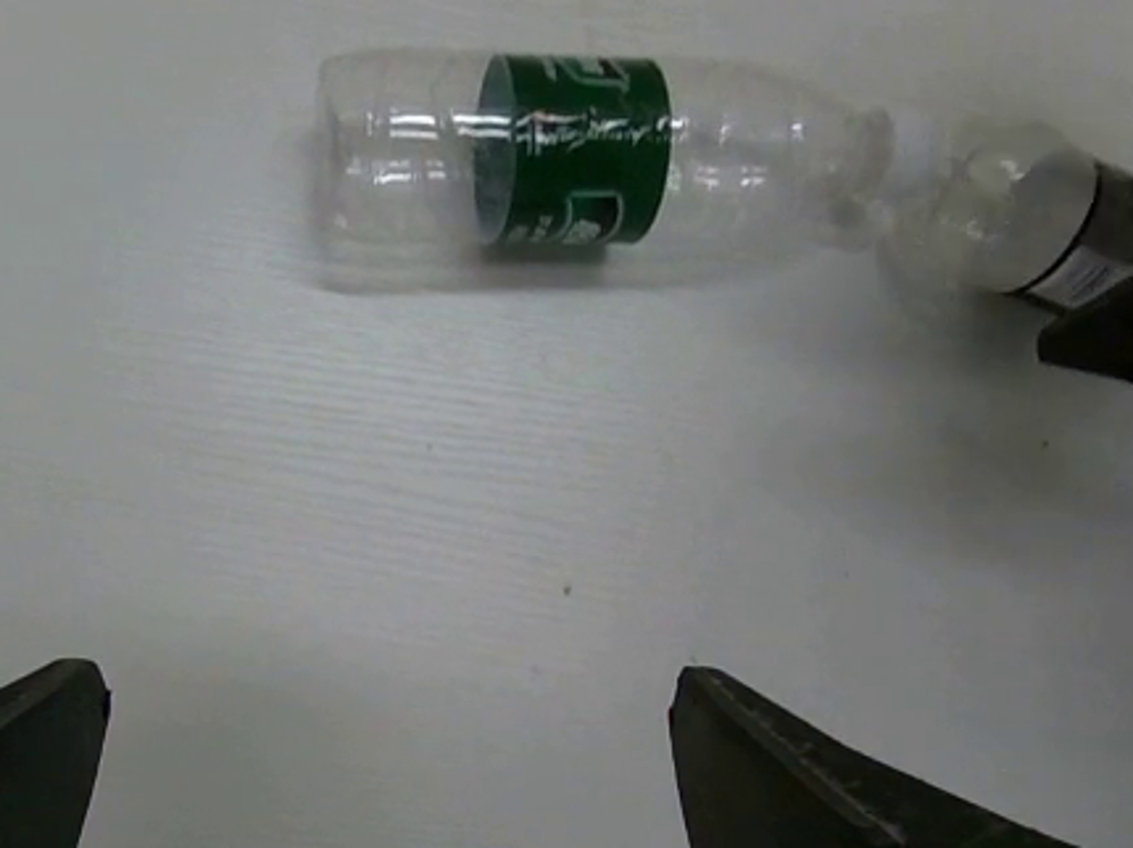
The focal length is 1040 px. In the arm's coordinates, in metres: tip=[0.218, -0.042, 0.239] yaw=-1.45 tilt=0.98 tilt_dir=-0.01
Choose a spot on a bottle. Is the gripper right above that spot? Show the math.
Bottle: pixel (683, 167)
Spot straight below the gripper: (292, 670)
Offset right in the picture ≈ 0.135 m
Offset up in the picture ≈ 0.181 m
Picture right, in the arm's axes = (cos(yaw), sin(yaw)) = (cos(-1.45), sin(-1.45)) = (0.121, -0.993)
Picture up, in the arm's axes = (-sin(yaw), cos(yaw)) = (0.993, 0.121)
Move = offset right × picture right + offset up × picture up = 0.135 × (0.121, -0.993) + 0.181 × (0.993, 0.121) = (0.196, -0.112) m
New position = tip + move = (0.218, -0.042) + (0.196, -0.112) = (0.414, -0.154) m
Distance to move = √(0.196² + (-0.112)²) = 0.226 m
Lined up (within 0.02 m)? 0.226 ≥ 0.02, so no
